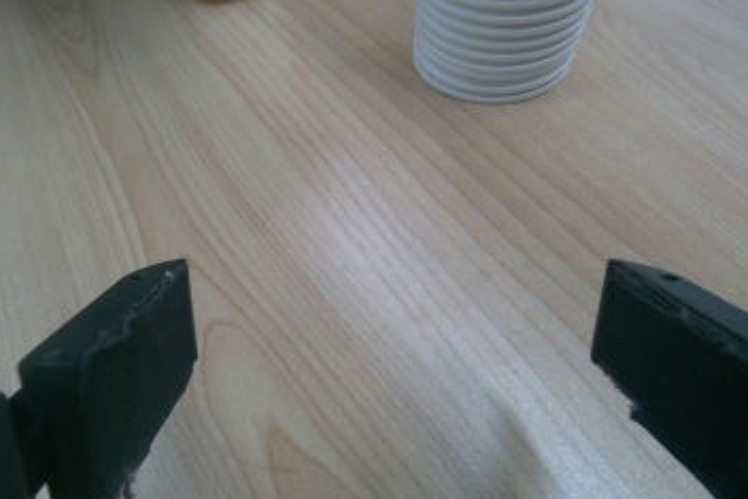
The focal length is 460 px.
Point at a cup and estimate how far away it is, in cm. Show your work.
Pixel: (494, 43)
Edges: (415, 50), (574, 50)
Span in the image = 574 - 415 = 159 px
Real span ≈ 6.7 cm
Distance from the camera = focal length * real span / span in the image = 460 * 6.7 / 159 = 19.4 cm
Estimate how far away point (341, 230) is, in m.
0.173
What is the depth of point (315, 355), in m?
0.147
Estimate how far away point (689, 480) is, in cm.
12.0
